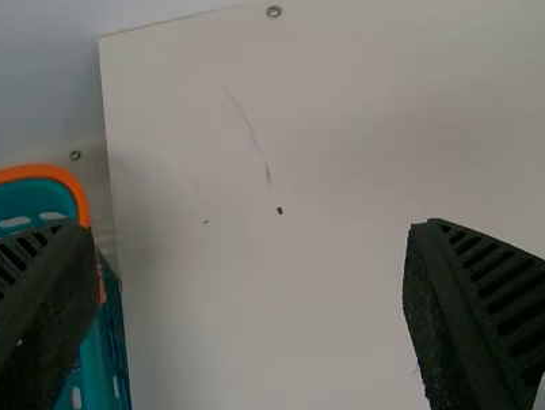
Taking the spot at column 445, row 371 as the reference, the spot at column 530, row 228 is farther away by 294 millimetres.
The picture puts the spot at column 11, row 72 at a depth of 511 millimetres.
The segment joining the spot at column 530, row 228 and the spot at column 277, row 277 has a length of 190 millimetres.
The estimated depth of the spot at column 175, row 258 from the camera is 400 millimetres.
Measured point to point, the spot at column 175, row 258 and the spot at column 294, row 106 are 161 millimetres apart.
